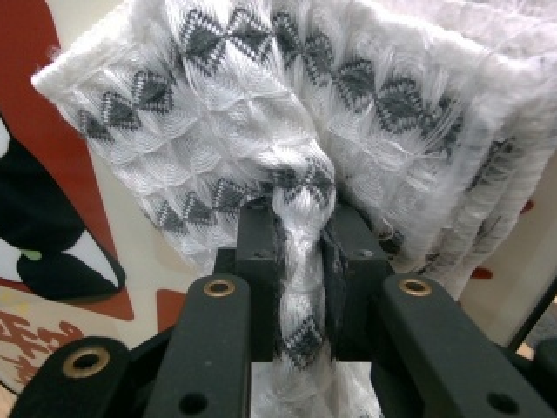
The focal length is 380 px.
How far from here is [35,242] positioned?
0.540 feet

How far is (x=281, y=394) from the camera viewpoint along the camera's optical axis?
0.284 feet

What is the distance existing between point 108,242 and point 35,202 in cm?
3.3

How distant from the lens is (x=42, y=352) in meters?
0.232

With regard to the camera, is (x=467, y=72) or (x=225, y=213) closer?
(x=467, y=72)

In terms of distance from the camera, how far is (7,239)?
0.550 ft

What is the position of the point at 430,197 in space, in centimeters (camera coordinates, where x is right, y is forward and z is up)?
(3.3, 8.2, 0.2)

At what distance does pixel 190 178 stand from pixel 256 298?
36mm

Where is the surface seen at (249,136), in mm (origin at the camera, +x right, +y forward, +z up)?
(-6, 84, 16)

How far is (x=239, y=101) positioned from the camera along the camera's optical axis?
81 mm

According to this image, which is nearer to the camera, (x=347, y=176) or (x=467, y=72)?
(x=467, y=72)

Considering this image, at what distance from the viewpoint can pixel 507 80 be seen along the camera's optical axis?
68mm

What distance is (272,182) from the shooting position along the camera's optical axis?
88 millimetres

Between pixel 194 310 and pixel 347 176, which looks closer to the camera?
pixel 194 310

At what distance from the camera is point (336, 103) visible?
3.26 inches

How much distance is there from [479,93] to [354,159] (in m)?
0.027

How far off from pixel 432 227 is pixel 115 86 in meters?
0.077
